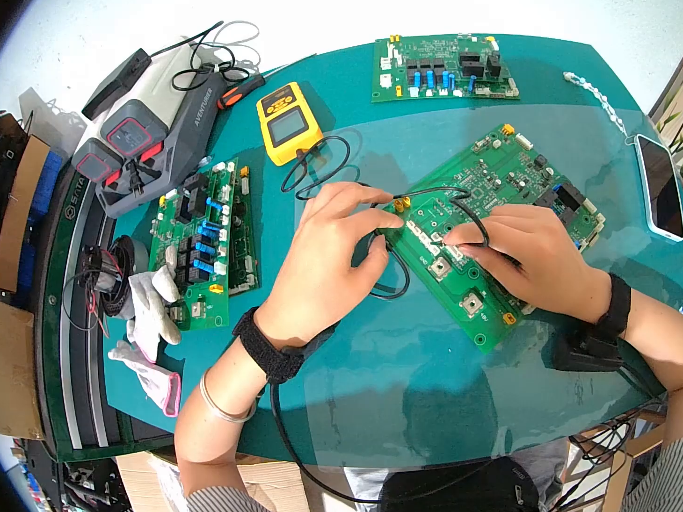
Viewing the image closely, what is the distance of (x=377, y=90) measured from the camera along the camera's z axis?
1.142 ft

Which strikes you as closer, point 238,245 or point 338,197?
point 338,197

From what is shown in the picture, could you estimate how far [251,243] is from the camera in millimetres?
331

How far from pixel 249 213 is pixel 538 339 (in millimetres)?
346

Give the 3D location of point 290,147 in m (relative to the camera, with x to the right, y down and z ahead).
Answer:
(-0.065, -0.130, 0.327)

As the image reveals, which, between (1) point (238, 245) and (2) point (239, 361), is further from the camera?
(1) point (238, 245)

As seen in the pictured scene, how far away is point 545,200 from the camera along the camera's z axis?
0.709ft

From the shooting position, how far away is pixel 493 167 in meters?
0.268

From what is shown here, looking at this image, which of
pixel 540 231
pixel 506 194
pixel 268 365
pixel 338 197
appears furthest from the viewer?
pixel 506 194

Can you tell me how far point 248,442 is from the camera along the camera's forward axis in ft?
0.851

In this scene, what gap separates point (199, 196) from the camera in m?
0.325

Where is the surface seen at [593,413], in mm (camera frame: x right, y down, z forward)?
(243, 162, 170)

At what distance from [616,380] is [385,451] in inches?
9.82

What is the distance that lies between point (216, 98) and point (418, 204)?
1.346ft

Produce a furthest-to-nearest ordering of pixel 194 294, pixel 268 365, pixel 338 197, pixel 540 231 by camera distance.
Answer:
pixel 194 294
pixel 338 197
pixel 268 365
pixel 540 231

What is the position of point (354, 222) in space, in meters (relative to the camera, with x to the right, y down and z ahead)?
(0.009, -0.025, 0.212)

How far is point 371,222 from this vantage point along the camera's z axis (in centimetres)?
22.4

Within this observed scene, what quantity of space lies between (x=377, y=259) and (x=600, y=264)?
23.9cm

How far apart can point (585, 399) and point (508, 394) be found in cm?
8.9

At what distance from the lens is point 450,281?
0.251m

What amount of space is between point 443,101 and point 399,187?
144 millimetres

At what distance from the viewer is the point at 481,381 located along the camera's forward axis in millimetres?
219
